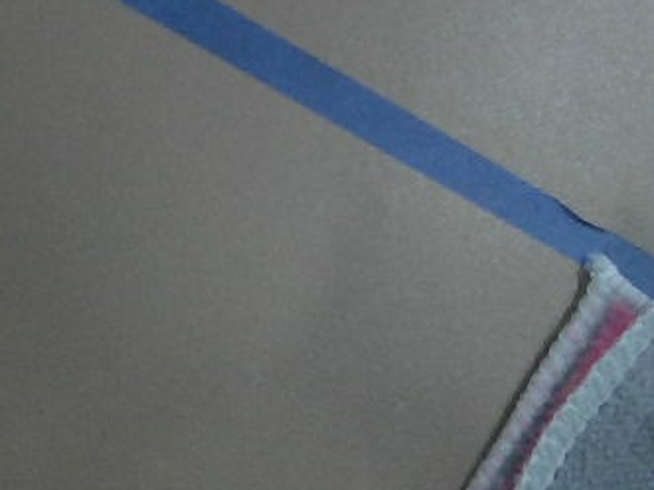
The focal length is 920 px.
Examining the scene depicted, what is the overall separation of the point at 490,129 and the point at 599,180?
0.027 m

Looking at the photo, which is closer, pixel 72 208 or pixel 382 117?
pixel 72 208

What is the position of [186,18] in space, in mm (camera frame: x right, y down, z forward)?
(-26, -42, 171)

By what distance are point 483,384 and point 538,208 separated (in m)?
0.039

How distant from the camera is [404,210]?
0.178m

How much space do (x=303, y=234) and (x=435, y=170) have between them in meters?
0.031

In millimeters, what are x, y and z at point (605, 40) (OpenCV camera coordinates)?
(62, -45, 201)

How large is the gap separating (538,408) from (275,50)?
0.085m

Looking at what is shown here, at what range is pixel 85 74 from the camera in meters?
0.164

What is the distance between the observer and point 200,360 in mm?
161

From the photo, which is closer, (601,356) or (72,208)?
(72,208)

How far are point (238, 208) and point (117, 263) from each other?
24mm

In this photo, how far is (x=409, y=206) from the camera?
179 mm

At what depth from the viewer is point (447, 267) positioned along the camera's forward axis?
0.179 meters

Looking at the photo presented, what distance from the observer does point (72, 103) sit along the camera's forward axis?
0.162m

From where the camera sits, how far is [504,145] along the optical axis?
188mm

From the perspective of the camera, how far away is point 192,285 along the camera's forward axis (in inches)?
6.42

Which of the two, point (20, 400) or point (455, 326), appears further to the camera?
point (455, 326)

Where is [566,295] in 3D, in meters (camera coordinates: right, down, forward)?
(0.049, 0.010, 0.186)

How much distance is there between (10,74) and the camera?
0.160 m

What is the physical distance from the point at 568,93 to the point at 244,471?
4.09 inches
